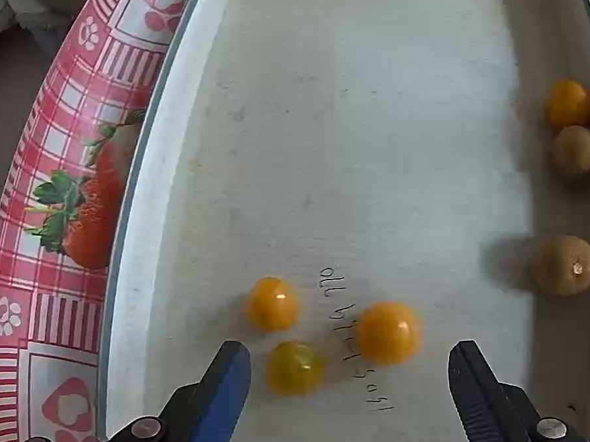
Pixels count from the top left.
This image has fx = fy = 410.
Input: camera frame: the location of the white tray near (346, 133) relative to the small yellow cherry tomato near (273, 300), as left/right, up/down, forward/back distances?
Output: right: 2.7 centimetres; up: 7.2 centimetres; forward: 3.2 centimetres
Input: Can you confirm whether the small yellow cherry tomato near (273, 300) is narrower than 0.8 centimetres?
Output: no
